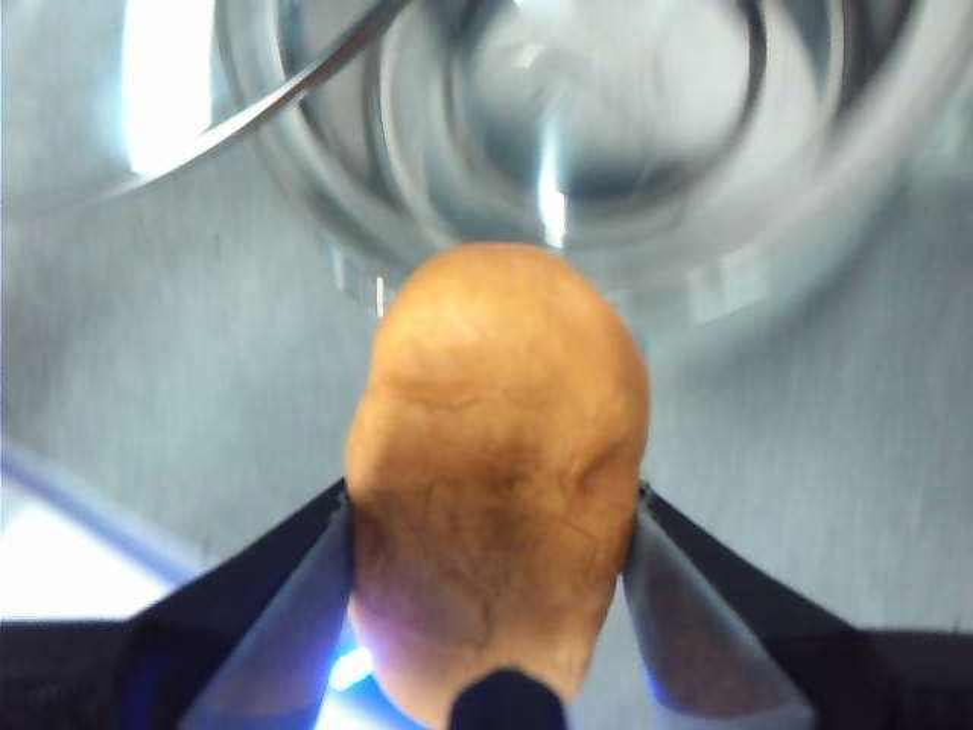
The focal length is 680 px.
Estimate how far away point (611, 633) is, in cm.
31.3
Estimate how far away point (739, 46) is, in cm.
28.3
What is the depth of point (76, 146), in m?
0.407
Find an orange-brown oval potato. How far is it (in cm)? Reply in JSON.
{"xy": [497, 434], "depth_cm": 10.3}
